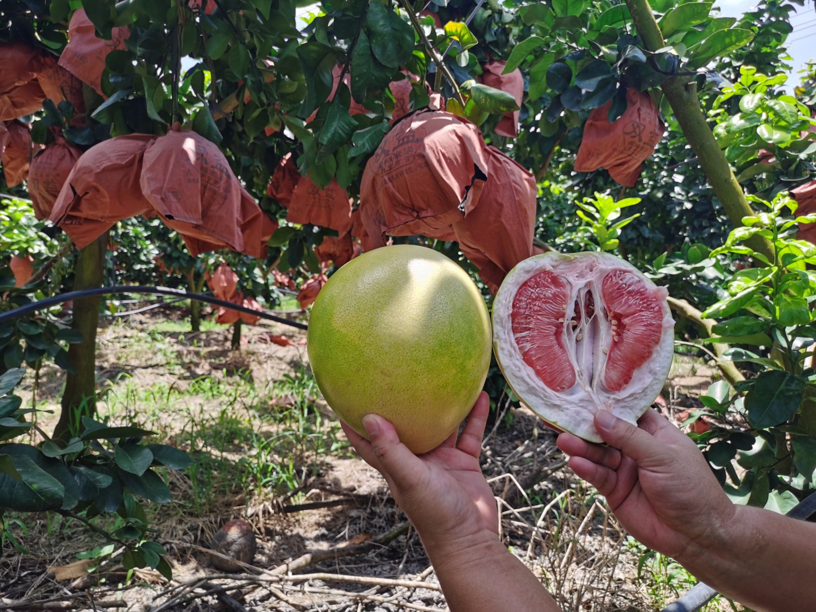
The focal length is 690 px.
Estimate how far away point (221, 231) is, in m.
0.64
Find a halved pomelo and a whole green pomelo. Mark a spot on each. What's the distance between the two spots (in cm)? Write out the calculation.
Halved pomelo: at (582, 338), depth: about 64.8 cm
Whole green pomelo: at (402, 343), depth: about 49.2 cm
Offset across the image: about 16.8 cm
Depth offset = 64.8 - 49.2 = 15.6 cm
Straight-line distance = sqrt(offset across the image^2 + depth offset^2) = sqrt(16.8^2 + 15.6^2) = 22.9 cm
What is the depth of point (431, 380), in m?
0.50
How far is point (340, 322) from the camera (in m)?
0.50
